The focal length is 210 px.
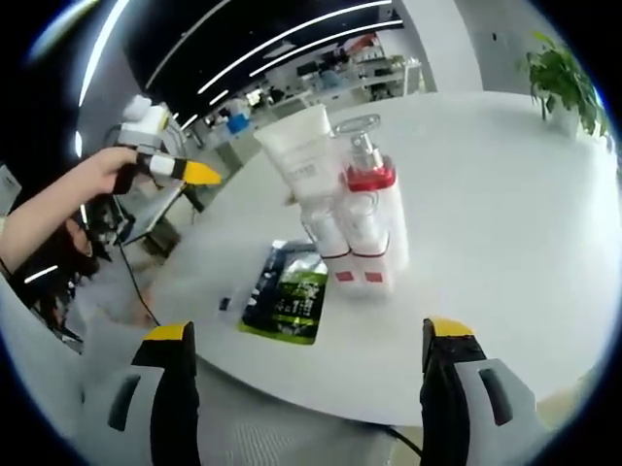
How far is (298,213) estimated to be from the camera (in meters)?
0.394

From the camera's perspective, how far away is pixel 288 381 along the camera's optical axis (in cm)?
17.5

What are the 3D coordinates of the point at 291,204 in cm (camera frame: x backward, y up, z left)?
(-43.2, 6.1, 3.6)

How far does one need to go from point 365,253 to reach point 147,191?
3.113 feet

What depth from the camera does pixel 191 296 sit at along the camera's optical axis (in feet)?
1.165

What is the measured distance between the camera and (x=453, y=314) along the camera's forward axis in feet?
0.498

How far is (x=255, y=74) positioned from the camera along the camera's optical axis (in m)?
3.387

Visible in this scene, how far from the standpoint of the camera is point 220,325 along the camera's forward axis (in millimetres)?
270

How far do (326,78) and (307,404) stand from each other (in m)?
4.010

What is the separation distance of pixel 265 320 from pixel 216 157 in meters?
3.682

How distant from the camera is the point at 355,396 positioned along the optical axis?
14.0 centimetres

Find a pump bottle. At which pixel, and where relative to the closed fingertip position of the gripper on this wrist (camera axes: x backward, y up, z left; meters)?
[371, 228], offset (-0.013, 0.059, -0.033)

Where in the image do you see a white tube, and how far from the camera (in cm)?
[296, 160], 15.8 cm

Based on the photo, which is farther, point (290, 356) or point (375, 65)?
point (375, 65)

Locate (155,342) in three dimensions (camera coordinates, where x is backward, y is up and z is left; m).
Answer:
(-0.068, -0.052, 0.073)

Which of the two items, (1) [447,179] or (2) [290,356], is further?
(1) [447,179]

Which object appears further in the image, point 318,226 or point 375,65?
point 375,65

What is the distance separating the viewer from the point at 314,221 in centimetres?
15.4

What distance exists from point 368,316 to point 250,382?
0.516 feet
